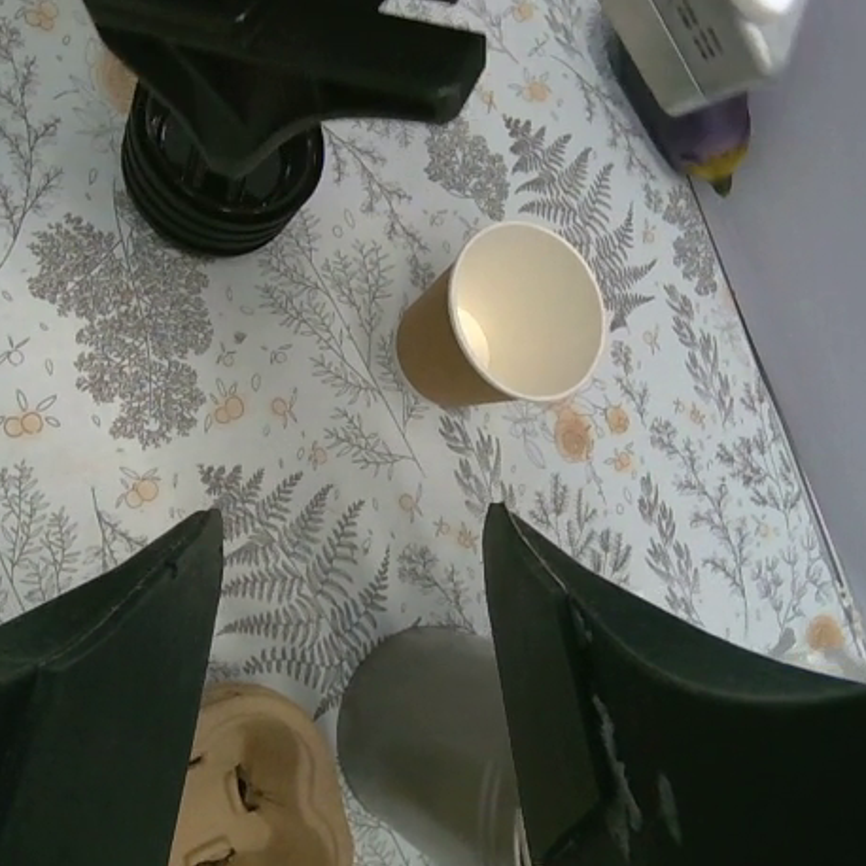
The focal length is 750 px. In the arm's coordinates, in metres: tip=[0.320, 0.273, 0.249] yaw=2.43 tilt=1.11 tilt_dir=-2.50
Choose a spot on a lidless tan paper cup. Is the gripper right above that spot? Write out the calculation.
Lidless tan paper cup: at (507, 328)
Spot straight below the gripper: (170, 555)
Gap right in the picture ≈ 0.178 m
Gap up in the picture ≈ 0.129 m
Picture right, in the arm's axes = (cos(yaw), sin(yaw)) = (cos(2.43), sin(2.43)) = (-0.757, 0.653)
Picture up, in the arm's axes = (-sin(yaw), cos(yaw)) = (-0.653, -0.757)
Move = gap right × picture right + gap up × picture up = 0.178 × (-0.757, 0.653) + 0.129 × (-0.653, -0.757) = (-0.219, 0.019) m
Goal = tip + move = (0.320, 0.273) + (-0.219, 0.019) = (0.101, 0.292) m
Length of the move = √((-0.219)² + 0.019²) = 0.220 m
Lined up (within 0.02 m)? 0.220 ≥ 0.02, so no
